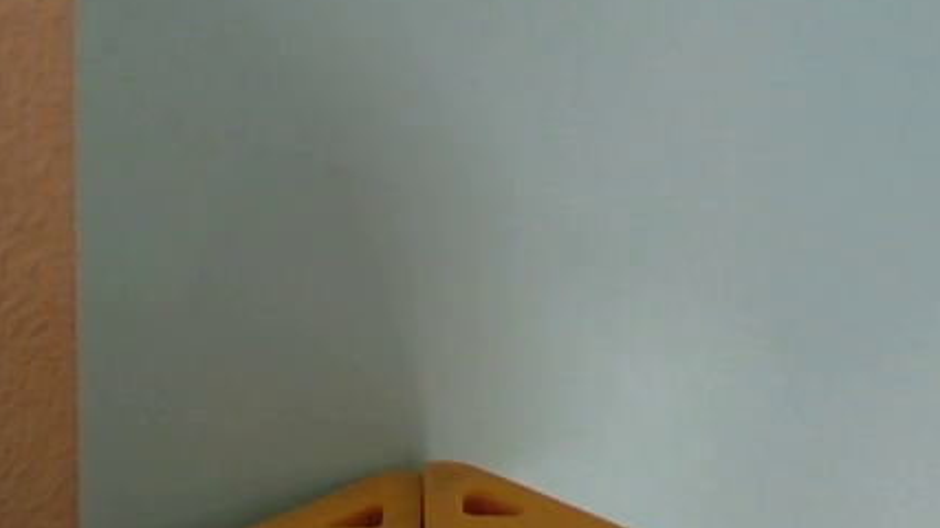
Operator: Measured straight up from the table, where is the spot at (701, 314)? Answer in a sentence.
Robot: Its height is 0.0 cm.
